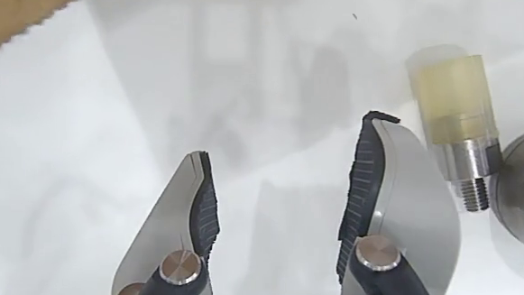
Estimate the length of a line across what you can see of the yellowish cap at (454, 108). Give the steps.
Real span ≈ 7.0 cm
Edge pixels: (440, 47), (479, 211)
Span in the image = √((479 − 440)² + (211 − 47)²) = 169 px
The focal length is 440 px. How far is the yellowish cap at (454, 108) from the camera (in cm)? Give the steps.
Depth = focal length × real span / span in the image = 440 × 7.0 / 169 = 18.2 cm
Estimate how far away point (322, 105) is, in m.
0.20
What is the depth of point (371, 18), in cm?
19.1
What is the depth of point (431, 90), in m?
0.18
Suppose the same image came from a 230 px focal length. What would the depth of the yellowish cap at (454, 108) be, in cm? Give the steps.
Depth = focal length × real span / span in the image = 230 × 7.0 / 169 = 9.5 cm
